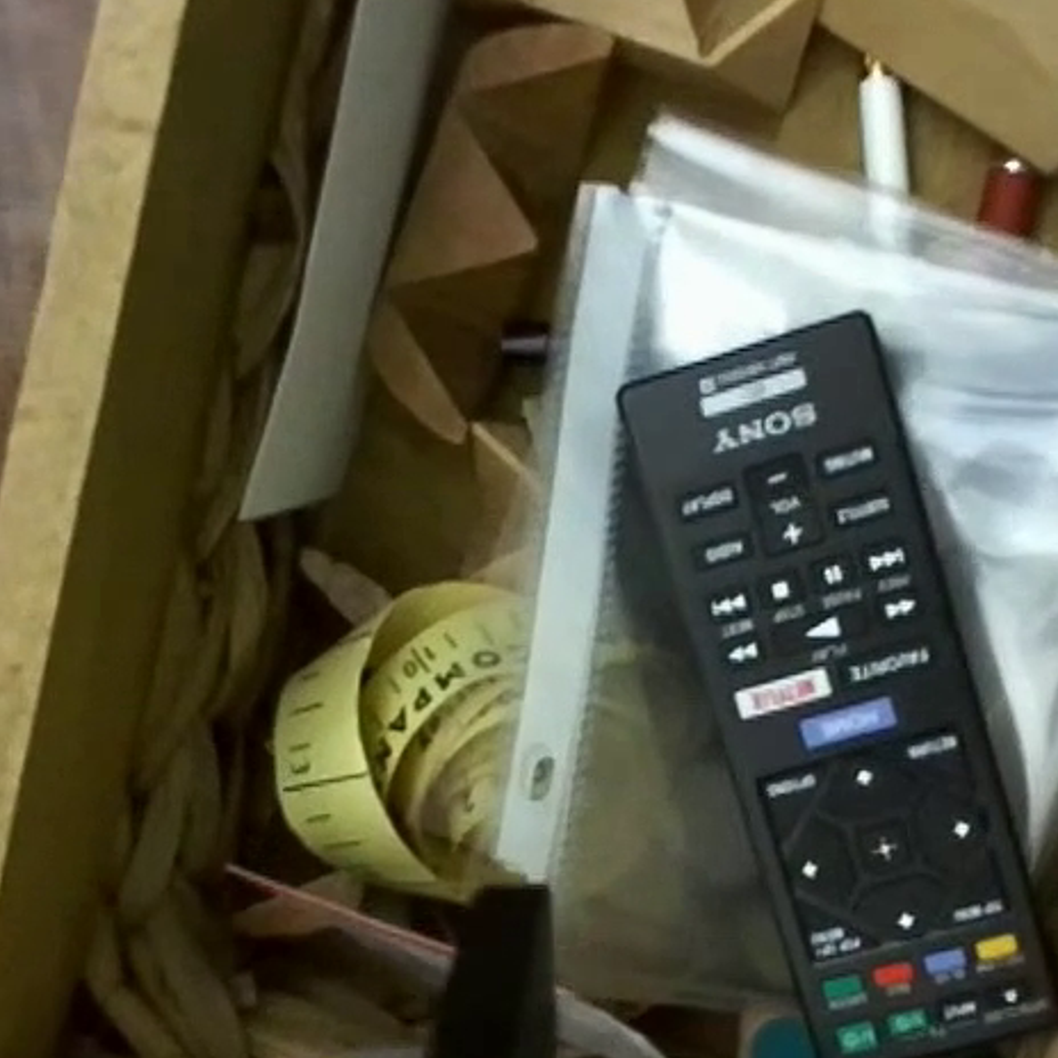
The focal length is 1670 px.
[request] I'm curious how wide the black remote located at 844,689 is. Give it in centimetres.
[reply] 4.3 cm.
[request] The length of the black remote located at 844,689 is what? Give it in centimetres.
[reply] 12.7 cm.
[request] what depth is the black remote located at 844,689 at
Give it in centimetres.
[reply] 28.3 cm.
